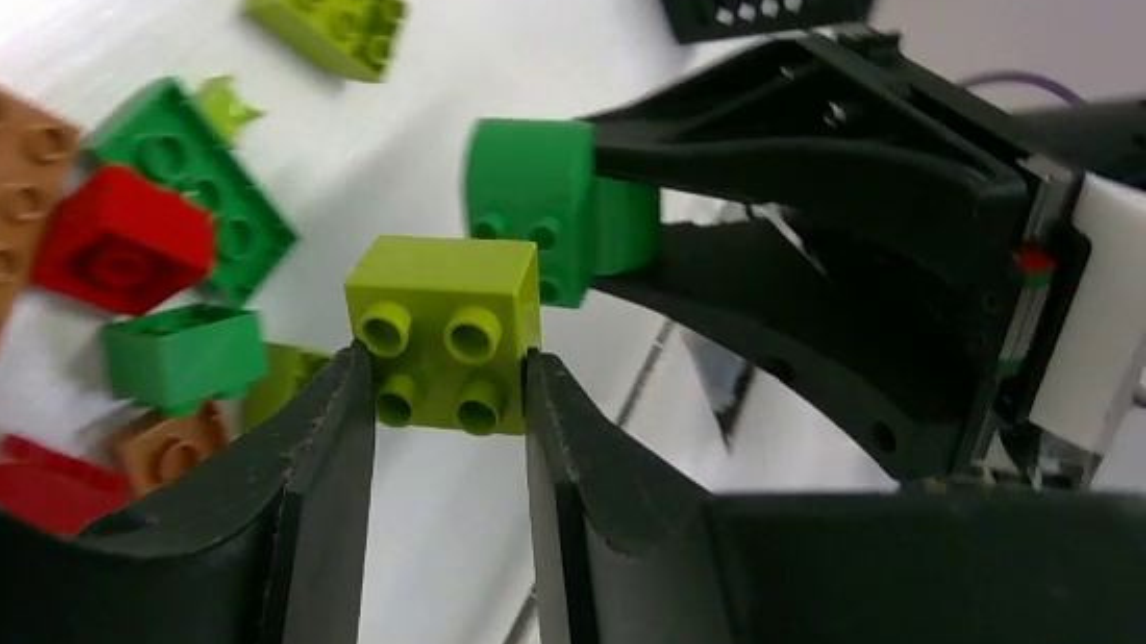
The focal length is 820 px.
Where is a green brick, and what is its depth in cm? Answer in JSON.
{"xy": [176, 359], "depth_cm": 20.9}
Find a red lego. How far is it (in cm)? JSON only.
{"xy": [130, 244], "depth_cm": 20.0}
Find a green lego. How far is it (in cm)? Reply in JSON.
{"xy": [444, 309], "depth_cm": 14.6}
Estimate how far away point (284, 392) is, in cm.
25.0
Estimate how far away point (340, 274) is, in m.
0.291
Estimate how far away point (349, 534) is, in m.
0.126
